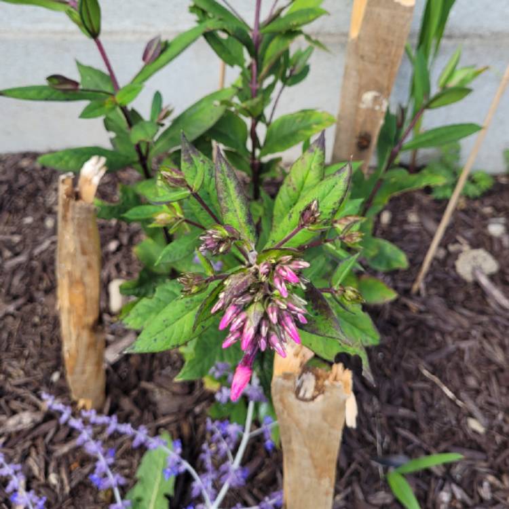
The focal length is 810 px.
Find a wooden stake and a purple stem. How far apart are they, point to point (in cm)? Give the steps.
Wooden stake: pixel (81, 285), depth ≈ 82.3 cm
Purple stem: pixel (391, 159), depth ≈ 88.4 cm
Offset in the image plane ≈ 35.5 cm
Depth offset = 88.4 − 82.3 = 6.1 cm
Distance = √(offset in the image plane² + depth offset²) = √(35.5² + 6.1²) = 36.0 cm
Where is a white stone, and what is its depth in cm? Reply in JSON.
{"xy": [474, 262], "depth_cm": 107.7}
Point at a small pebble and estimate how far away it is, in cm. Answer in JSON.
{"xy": [116, 296], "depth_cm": 103.5}
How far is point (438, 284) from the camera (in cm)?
105.8
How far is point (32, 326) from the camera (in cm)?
100.8
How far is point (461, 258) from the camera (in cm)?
108.2
